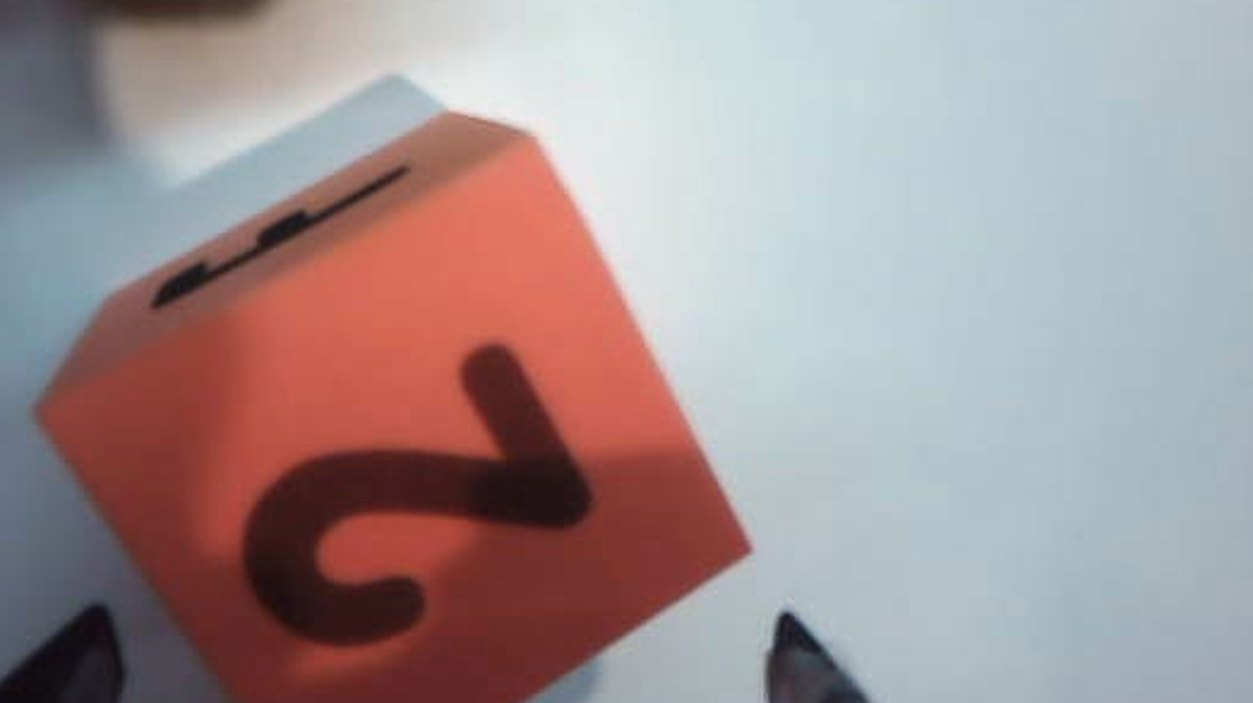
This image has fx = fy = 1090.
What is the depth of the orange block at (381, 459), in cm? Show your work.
Actual size ≈ 4.9 cm
Edge pixels: (163, 596), (625, 307)
Size in pixels = √((625 − 163)² + (596 − 307)²) = 545 px
Depth = focal length × actual size ÷ size in pixels = 1090 × 4.9 ÷ 545 = 9.8 cm
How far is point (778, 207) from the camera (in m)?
0.164
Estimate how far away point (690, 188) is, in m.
0.160
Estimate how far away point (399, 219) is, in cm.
9.7
